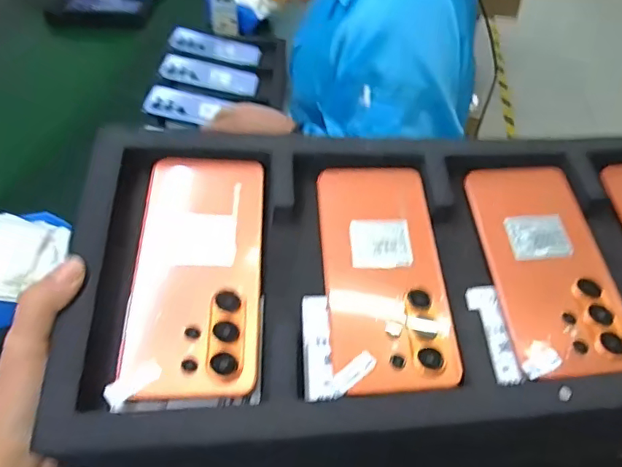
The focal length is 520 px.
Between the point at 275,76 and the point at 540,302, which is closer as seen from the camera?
the point at 540,302

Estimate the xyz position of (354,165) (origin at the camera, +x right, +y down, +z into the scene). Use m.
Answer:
(0.034, -0.051, 0.394)

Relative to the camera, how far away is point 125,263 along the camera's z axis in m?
0.34

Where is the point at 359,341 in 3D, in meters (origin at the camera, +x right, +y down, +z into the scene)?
(0.030, 0.066, 0.313)

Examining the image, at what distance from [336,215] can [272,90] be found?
2.339 ft

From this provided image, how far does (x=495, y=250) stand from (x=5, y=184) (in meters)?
0.83

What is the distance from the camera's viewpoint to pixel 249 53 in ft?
3.59

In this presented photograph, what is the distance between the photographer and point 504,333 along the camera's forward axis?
32.3 cm

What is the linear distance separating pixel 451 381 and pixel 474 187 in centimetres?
15.8

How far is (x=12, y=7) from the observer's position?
128.2cm

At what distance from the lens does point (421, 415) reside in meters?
0.28

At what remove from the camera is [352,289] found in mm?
335

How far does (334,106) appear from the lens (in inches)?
28.28

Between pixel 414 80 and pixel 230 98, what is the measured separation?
0.45 m

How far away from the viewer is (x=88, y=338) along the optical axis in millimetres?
307

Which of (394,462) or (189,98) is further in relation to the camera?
(189,98)

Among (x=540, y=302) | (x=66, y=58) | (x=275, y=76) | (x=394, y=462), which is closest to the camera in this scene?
(x=540, y=302)

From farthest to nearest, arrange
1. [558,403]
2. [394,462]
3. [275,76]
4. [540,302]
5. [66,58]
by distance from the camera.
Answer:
[66,58], [275,76], [394,462], [540,302], [558,403]

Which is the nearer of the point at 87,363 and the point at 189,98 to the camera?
the point at 87,363

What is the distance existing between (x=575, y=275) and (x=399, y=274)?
11.7cm

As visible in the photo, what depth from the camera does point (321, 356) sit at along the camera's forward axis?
0.32 m

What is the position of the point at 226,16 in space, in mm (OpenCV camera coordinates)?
(-178, -464, 1163)

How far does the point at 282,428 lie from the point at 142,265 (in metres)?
0.14
